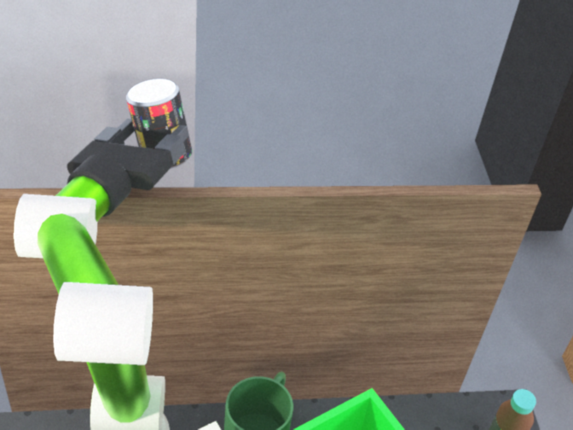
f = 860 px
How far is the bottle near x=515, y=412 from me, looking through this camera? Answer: The bottle near x=515, y=412 sits about 1126 millimetres away.
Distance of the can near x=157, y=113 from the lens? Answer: Roughly 1185 millimetres.
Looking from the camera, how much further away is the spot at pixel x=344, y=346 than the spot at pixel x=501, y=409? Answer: Around 343 millimetres, I think.
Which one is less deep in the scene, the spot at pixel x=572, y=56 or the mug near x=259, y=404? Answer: Going with the mug near x=259, y=404.
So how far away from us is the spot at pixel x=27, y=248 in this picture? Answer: Depth: 1029 millimetres.
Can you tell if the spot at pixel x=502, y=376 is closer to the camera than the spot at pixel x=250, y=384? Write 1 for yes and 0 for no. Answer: 0
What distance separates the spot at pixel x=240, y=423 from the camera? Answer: 1209 millimetres or so.
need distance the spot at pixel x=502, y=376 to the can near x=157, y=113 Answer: I get 1564 millimetres.
